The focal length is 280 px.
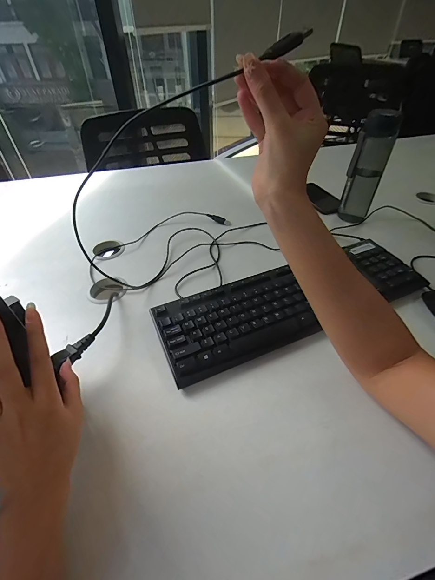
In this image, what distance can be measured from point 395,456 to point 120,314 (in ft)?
1.32

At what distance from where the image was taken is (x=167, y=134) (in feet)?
3.43

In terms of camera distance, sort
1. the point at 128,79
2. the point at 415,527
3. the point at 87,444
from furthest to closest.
the point at 128,79 > the point at 87,444 > the point at 415,527

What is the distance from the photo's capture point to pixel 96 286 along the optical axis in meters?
0.50

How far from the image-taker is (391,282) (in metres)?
0.46

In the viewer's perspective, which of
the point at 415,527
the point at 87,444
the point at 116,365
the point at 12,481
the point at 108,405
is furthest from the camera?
the point at 116,365

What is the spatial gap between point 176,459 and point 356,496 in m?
0.19

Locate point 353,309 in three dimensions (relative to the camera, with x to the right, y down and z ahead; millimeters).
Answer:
(143, 20, 296)

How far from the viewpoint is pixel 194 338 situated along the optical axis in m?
0.39

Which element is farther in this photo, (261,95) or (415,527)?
(415,527)

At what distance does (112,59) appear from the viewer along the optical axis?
5.214 feet

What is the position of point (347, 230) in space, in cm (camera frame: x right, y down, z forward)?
(27.6, -12.7, 60.0)

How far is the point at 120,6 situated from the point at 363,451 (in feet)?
7.06

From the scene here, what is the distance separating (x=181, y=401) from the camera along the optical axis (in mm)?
348

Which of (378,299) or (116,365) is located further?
(116,365)

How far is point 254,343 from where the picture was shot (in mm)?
386

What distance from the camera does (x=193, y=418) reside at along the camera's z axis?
33.3 cm

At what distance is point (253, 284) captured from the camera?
1.497ft

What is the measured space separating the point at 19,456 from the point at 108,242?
1.432 feet

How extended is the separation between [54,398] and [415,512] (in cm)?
34.8

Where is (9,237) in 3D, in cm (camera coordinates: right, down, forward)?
(-49.6, -12.6, 67.2)

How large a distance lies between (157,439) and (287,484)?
0.15 meters

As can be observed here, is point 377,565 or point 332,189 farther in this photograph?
point 332,189
